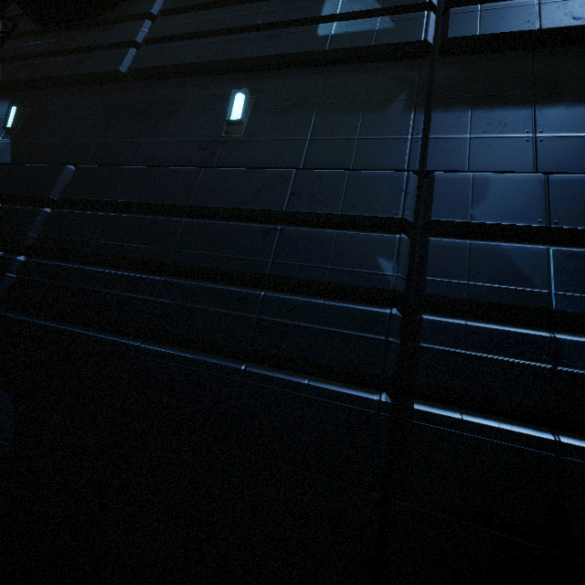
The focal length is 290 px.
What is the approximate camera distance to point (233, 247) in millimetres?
3961

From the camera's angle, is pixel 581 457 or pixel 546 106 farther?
pixel 546 106

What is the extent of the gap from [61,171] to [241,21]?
4.50 m

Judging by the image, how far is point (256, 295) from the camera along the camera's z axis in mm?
3637

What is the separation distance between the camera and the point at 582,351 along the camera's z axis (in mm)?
2705

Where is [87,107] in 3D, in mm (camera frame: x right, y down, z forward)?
(-4420, -3987, 6301)

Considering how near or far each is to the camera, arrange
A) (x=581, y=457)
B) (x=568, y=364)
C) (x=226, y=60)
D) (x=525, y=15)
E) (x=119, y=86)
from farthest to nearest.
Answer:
(x=119, y=86) > (x=226, y=60) > (x=525, y=15) > (x=568, y=364) > (x=581, y=457)

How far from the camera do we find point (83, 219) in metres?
4.80

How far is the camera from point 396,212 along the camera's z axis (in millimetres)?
3604

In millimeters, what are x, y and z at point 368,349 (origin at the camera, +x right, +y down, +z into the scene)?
(815, 610, 3125)

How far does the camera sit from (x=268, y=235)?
12.8 ft

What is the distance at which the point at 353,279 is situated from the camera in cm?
343

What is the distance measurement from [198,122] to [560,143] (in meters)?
5.47

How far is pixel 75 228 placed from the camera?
15.6 feet

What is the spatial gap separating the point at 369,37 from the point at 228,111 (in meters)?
2.59

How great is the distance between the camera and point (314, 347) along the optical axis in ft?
10.7

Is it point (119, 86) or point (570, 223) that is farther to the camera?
point (119, 86)

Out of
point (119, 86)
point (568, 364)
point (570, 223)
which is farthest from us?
point (119, 86)

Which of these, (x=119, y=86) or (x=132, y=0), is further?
(x=132, y=0)

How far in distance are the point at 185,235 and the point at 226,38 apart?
434 cm

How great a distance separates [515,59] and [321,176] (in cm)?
336

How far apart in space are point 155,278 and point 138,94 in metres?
4.54

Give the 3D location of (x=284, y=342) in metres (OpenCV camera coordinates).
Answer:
(-0.09, 0.57, 3.36)
